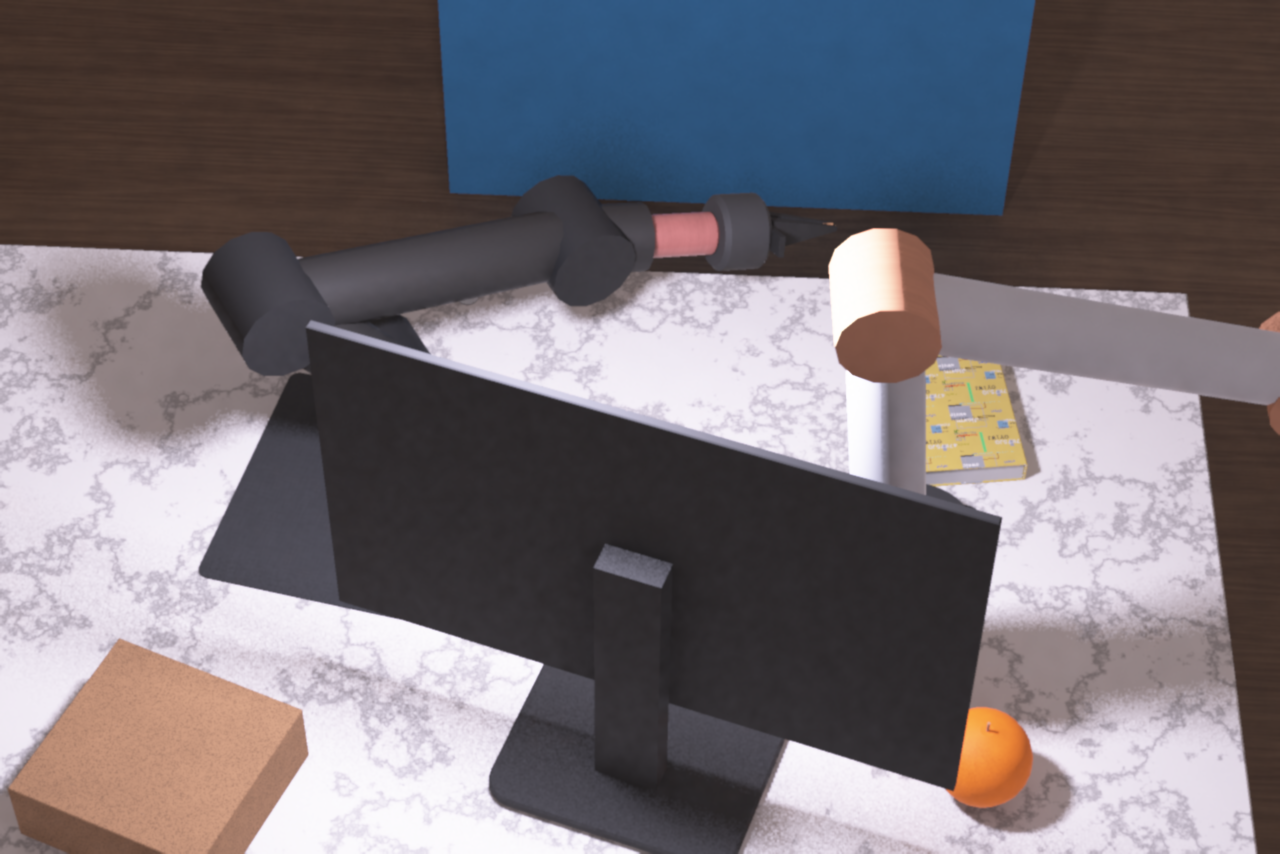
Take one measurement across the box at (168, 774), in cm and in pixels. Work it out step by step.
Actual size: about 19.2 cm
Edge pixels: (51, 729), (269, 814)
Size in pixels = sqrt((269 - 51)^2 + (814 - 729)^2) = 234 px
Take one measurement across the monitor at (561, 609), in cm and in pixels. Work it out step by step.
Actual size: about 53.5 cm
Edge pixels: (332, 544), (966, 724)
Size in pixels = sqrt((966 - 332)^2 + (724 - 544)^2) = 659 px
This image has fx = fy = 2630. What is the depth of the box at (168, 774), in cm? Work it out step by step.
Distance = focal length * actual size / size in pixels = 2630 * 19.2 / 234 = 215.8 cm
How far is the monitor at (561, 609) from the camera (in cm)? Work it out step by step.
Distance = focal length * actual size / size in pixels = 2630 * 53.5 / 659 = 213.5 cm
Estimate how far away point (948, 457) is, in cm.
241.9
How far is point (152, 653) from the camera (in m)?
2.207
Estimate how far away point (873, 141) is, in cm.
355.6
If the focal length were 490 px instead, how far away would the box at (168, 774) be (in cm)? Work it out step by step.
Distance = focal length * actual size / size in pixels = 490 * 19.2 / 234 = 40.2 cm
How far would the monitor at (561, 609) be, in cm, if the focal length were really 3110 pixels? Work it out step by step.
Distance = focal length * actual size / size in pixels = 3110 * 53.5 / 659 = 252.5 cm
